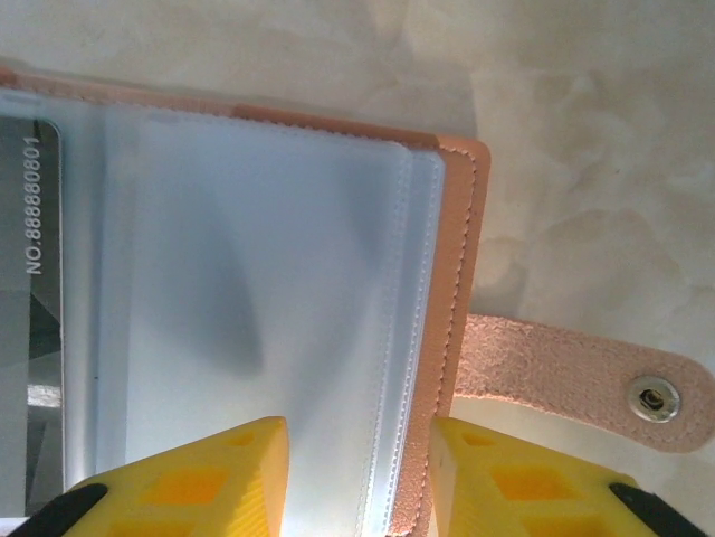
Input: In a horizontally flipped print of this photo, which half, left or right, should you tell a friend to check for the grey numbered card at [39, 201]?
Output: right
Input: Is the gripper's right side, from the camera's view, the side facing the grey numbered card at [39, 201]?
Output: no
